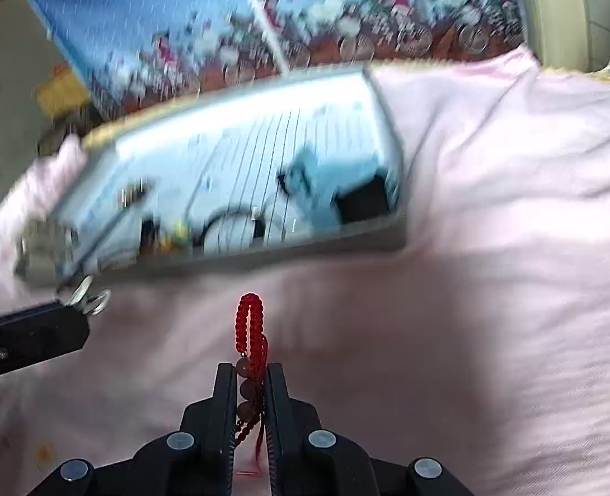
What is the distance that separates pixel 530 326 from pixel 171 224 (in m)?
0.259

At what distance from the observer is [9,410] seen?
0.450ft

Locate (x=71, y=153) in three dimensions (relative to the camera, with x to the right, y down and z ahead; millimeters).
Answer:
(-306, -139, 376)

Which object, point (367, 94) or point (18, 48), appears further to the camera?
point (18, 48)

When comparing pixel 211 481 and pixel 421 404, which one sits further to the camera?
pixel 421 404

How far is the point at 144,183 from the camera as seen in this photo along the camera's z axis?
32.3 centimetres

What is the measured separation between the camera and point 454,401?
12.0 cm

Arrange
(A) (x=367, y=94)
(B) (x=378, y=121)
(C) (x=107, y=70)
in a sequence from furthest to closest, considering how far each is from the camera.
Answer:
1. (C) (x=107, y=70)
2. (A) (x=367, y=94)
3. (B) (x=378, y=121)

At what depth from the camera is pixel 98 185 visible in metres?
0.375

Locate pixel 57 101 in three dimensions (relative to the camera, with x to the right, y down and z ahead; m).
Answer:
(-1.144, -0.761, 1.240)

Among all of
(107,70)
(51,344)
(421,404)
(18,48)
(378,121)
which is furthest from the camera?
(18,48)

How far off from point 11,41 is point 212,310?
284.4cm

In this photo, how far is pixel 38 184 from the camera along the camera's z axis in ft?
1.299

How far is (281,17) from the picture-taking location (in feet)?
2.663

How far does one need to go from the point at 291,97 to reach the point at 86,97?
4.554 ft

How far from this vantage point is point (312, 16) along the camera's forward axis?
0.799 meters

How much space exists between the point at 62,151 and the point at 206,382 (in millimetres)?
458

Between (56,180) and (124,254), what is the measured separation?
219 mm

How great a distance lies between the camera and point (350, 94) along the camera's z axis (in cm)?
34.4

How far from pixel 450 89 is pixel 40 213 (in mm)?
488

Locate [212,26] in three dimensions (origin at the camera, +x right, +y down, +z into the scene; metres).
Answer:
(-0.239, -0.670, 0.847)

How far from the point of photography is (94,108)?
3.846 feet
